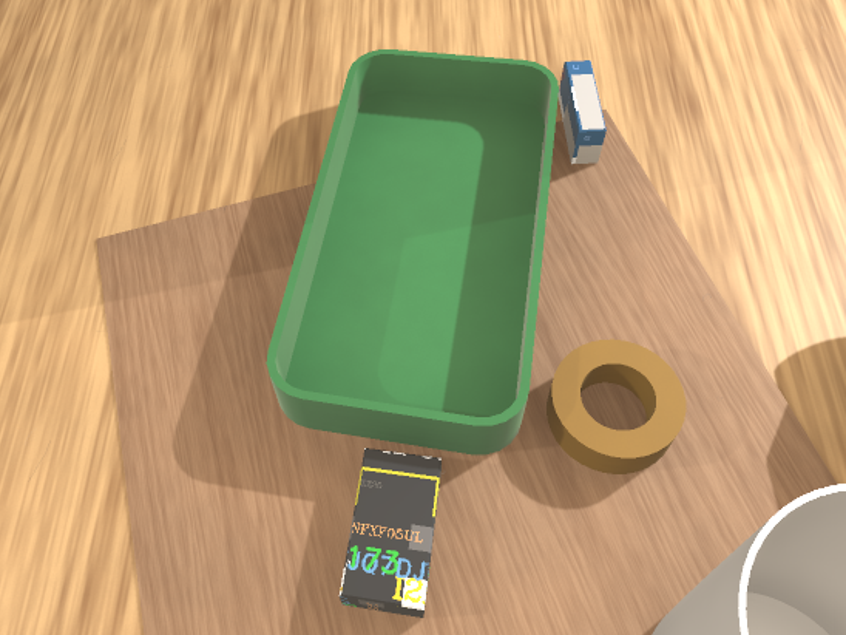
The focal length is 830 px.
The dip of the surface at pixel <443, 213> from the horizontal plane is 0°.
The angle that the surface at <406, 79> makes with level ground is 90°.
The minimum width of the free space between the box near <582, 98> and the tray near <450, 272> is 0.7 cm.
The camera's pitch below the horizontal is 59°.
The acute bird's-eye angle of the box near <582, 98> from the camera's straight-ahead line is 3°.
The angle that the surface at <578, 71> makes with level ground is 0°.
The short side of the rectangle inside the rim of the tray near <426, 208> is 10.7 cm.
